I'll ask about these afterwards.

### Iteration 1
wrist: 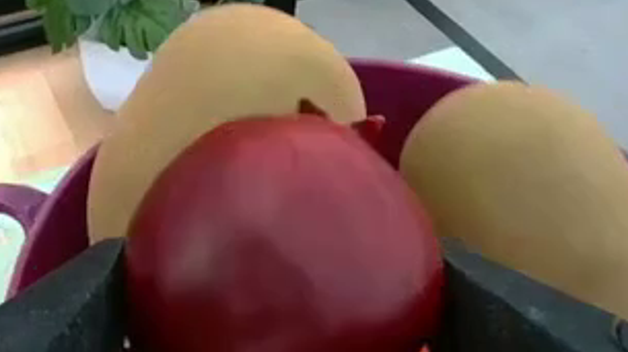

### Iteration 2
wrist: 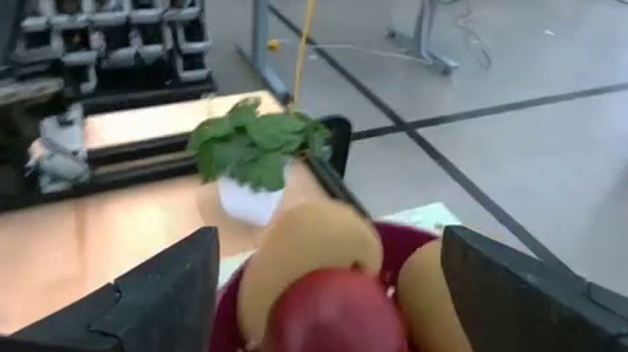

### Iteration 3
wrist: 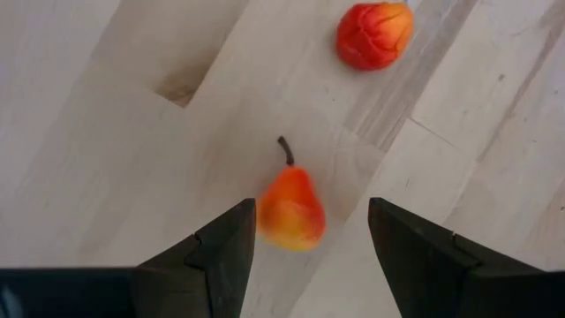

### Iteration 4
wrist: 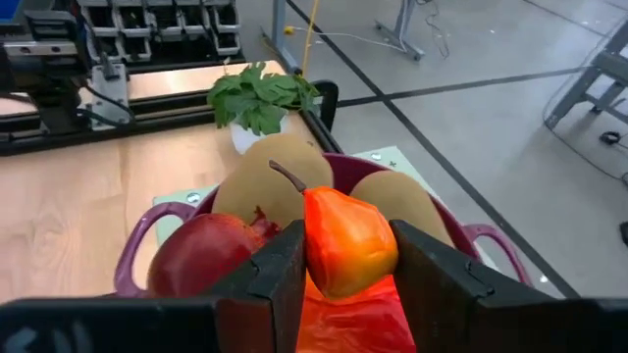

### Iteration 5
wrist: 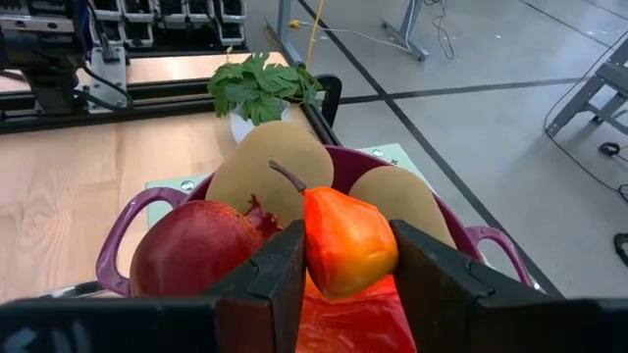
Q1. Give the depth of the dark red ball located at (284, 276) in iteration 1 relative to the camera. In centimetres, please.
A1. 8.4

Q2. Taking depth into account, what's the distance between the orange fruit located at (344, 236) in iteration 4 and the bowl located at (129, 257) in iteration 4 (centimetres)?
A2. 9.5

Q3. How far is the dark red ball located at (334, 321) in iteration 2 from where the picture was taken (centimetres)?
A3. 13.8

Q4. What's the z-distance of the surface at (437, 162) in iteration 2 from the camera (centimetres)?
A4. 215.8

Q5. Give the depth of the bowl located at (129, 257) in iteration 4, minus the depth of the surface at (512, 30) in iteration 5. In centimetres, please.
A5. -352.4

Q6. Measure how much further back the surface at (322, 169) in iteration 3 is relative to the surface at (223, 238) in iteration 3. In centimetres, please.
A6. 6.6

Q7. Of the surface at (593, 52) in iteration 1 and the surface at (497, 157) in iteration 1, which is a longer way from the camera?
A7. surface at (593, 52) in iteration 1

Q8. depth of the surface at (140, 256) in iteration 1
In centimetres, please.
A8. 9.0

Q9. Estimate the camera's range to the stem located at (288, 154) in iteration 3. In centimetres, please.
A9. 13.6

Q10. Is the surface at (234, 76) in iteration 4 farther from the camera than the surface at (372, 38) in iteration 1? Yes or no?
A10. no

